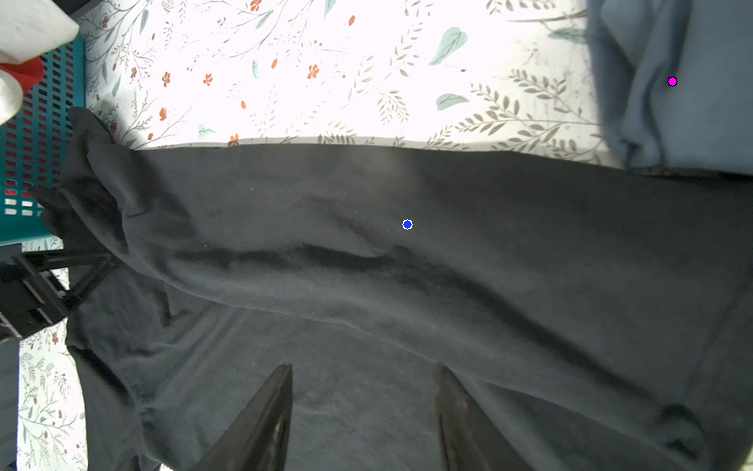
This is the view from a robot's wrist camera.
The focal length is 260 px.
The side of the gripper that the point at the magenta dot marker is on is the right.
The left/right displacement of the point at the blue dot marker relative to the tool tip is 35 mm to the right.
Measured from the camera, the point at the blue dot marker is 195 mm away.
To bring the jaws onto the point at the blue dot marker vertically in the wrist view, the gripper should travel 3 mm up.
